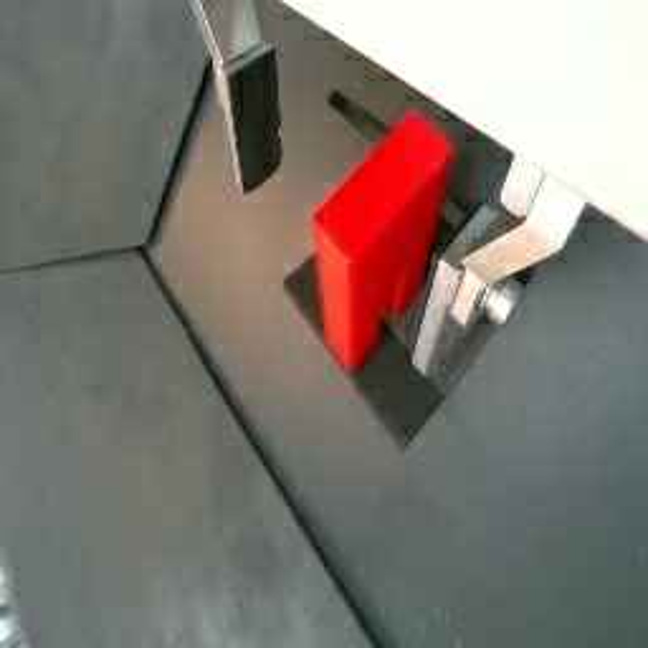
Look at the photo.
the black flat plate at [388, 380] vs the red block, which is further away the black flat plate
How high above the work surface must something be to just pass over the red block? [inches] 4.9 inches
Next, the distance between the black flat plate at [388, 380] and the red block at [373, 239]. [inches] 4.6 inches
